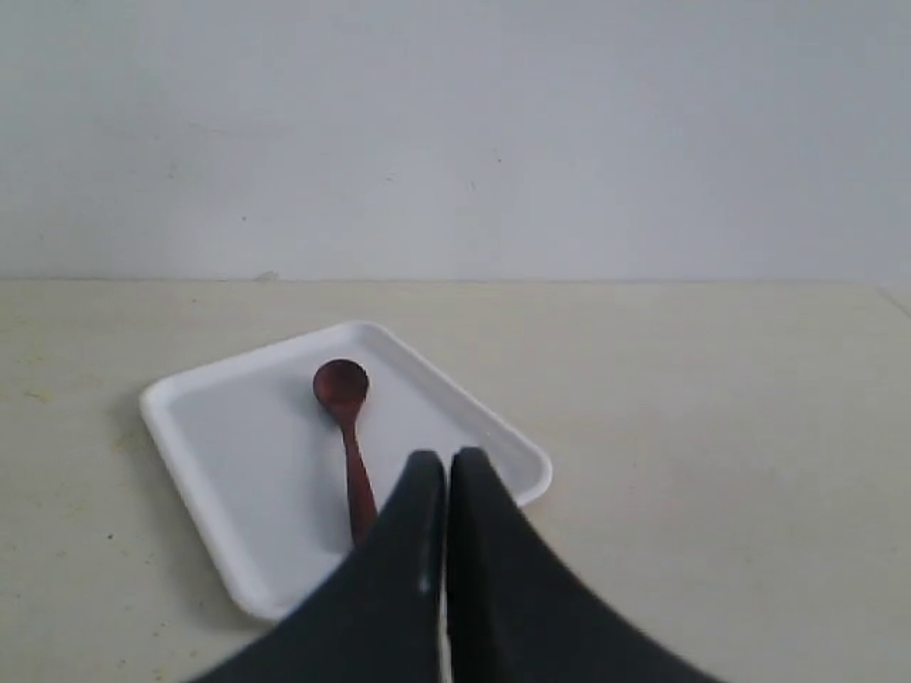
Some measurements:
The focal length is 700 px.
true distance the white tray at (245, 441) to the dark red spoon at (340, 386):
8 centimetres.
